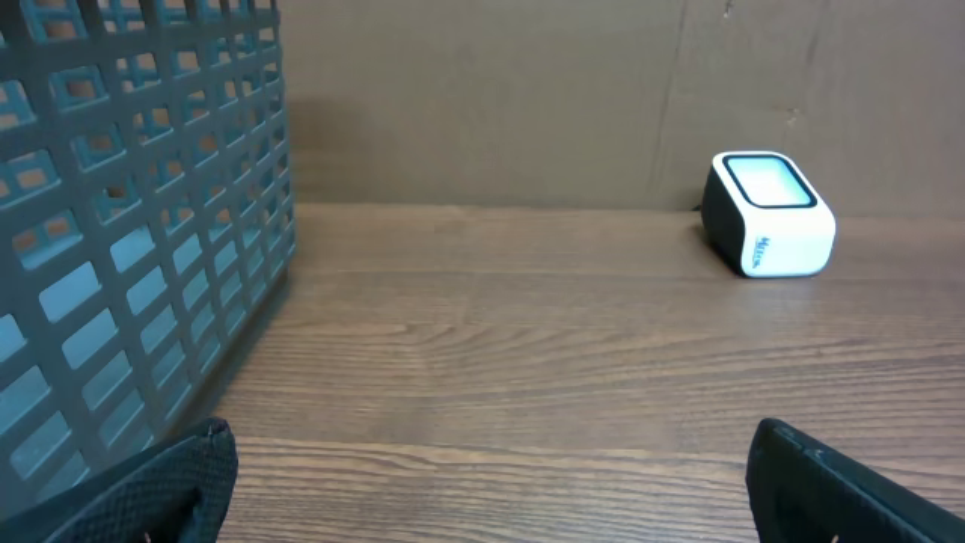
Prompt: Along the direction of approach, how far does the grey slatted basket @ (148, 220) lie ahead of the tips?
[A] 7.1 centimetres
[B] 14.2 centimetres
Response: [B] 14.2 centimetres

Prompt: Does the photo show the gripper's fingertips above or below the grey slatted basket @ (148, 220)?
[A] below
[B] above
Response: [A] below

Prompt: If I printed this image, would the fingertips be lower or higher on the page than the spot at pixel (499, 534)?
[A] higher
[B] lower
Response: [A] higher

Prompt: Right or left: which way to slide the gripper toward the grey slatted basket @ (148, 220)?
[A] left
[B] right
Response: [A] left

